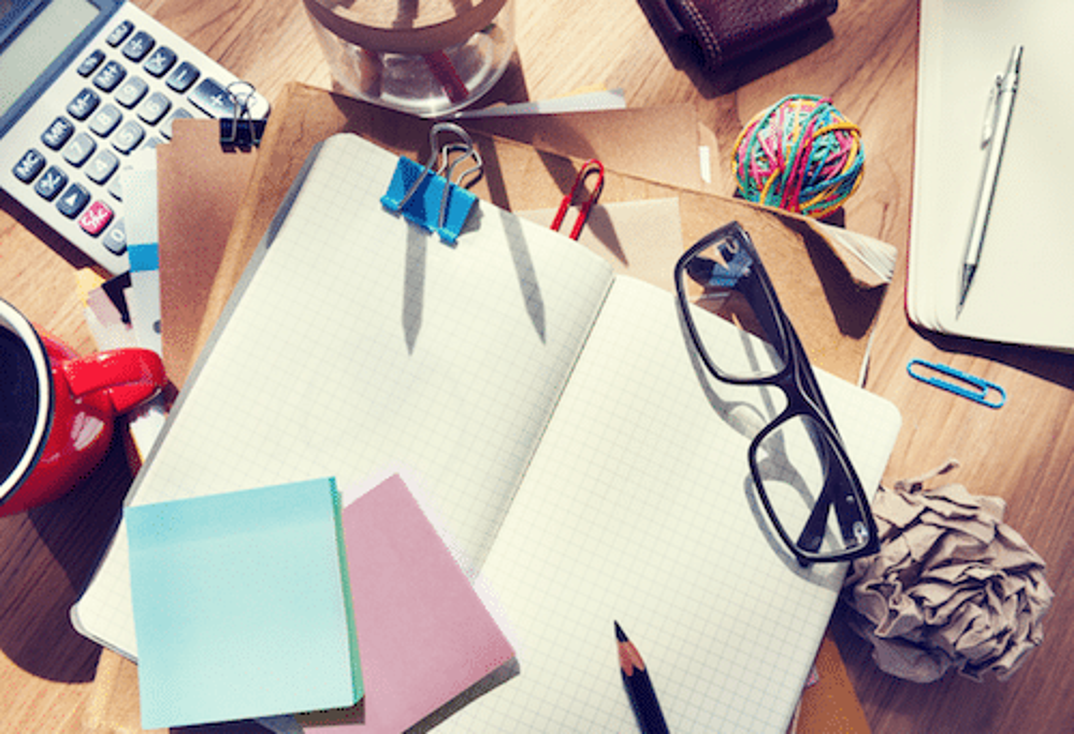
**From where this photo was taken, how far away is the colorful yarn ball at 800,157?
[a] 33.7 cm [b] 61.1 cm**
a

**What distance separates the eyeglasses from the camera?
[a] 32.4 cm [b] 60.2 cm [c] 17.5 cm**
a

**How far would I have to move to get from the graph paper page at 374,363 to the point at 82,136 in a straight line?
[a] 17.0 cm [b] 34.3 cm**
a

